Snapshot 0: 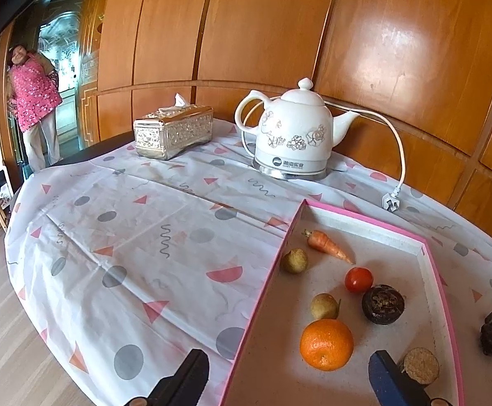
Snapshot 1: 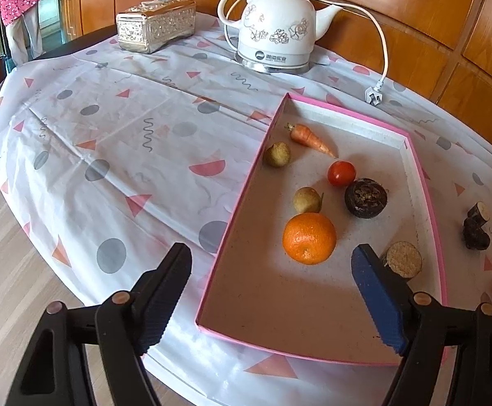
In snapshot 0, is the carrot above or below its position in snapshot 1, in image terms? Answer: Below
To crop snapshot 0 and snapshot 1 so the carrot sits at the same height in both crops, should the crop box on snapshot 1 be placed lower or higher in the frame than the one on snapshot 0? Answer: Higher
